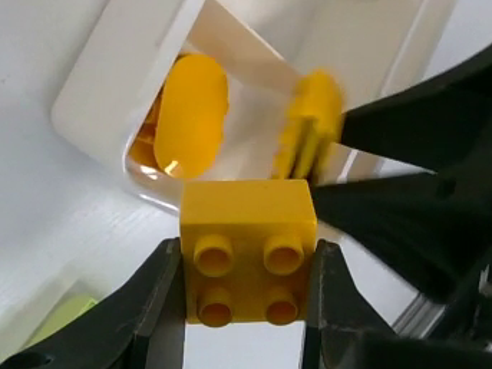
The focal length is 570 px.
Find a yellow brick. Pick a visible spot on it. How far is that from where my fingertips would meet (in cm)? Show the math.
Where the fingertips would meet: at (226, 258), depth: about 14.9 cm
Yellow brick: at (247, 231), depth: about 13.0 cm
Ahead = object depth - fingertip depth = 13.0 - 14.9 = -1.9 cm
Right of the fingertips: about 0.6 cm
Down from the fingertips: about -0.8 cm
Total distance = sqrt(ahead^2 + right^2 + down^2) = sqrt((-1.9)^2 + 0.6^2 + (-0.8)^2) = 2.1 cm
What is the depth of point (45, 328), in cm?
28.9
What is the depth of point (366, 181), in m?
0.22
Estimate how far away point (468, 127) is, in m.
0.25
